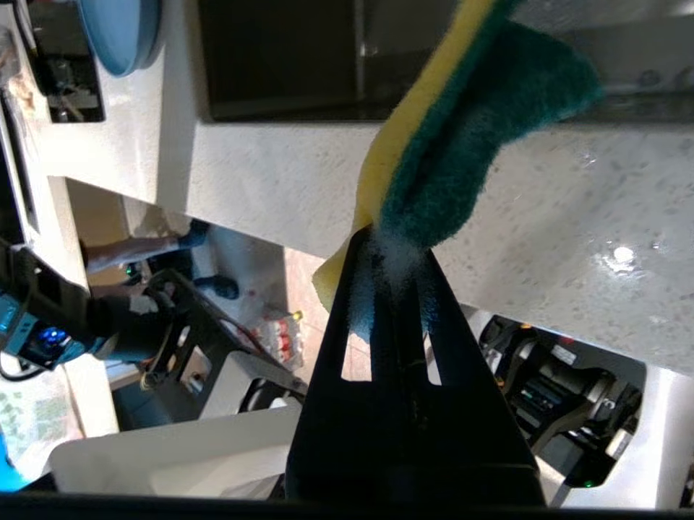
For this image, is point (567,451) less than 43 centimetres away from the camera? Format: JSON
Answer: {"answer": false}
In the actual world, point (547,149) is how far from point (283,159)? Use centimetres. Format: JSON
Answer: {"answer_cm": 21.0}
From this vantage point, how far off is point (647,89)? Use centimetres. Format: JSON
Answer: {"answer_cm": 35.2}
